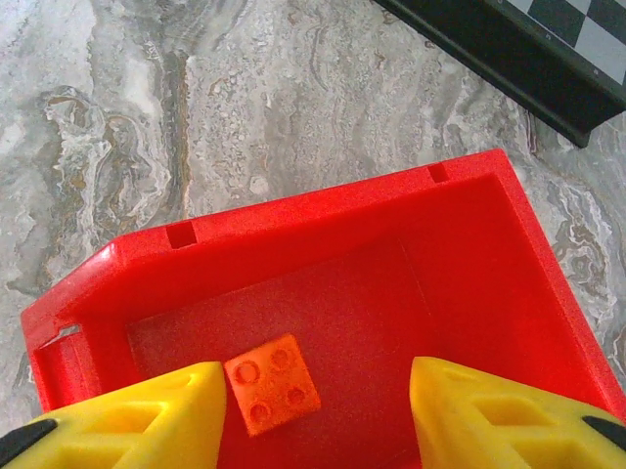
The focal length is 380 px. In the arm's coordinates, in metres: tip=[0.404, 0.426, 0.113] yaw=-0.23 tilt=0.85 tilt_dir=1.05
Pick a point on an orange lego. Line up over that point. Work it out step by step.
Orange lego: pixel (270, 380)
Going straight down, the gripper lands at: (263, 380)
Error right in the image ≈ 0.002 m
Error up in the image ≈ -0.001 m
Image right, in the arm's axes = (cos(yaw), sin(yaw)) = (cos(-0.23), sin(-0.23)) = (0.974, -0.228)
Image up, in the arm's axes = (-sin(yaw), cos(yaw)) = (0.228, 0.974)
Move = error right · image right + error up · image up = 0.002 · (0.974, -0.228) + (-0.001) · (0.228, 0.974) = (0.002, -0.001) m
Target = tip + move = (0.404, 0.426) + (0.002, -0.001) = (0.406, 0.425) m
Distance to move = √(0.002² + (-0.001)²) = 0.002 m
Lined up to begin with (within 0.02 m)? 0.002 < 0.02, so yes
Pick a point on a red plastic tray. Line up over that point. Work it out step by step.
Red plastic tray: pixel (383, 271)
Going straight down, the gripper lands at: (263, 380)
Error right in the image ≈ 0.064 m
Error up in the image ≈ 0.053 m
Image right, in the arm's axes = (cos(yaw), sin(yaw)) = (cos(-0.23), sin(-0.23)) = (0.974, -0.228)
Image up, in the arm's axes = (-sin(yaw), cos(yaw)) = (0.228, 0.974)
Move = error right · image right + error up · image up = 0.064 · (0.974, -0.228) + 0.053 · (0.228, 0.974) = (0.074, 0.037) m
Target = tip + move = (0.404, 0.426) + (0.074, 0.037) = (0.478, 0.463) m
Distance to move = √(0.074² + 0.037²) = 0.083 m
Lined up to begin with (within 0.02 m)? 0.083 ≥ 0.02, so no
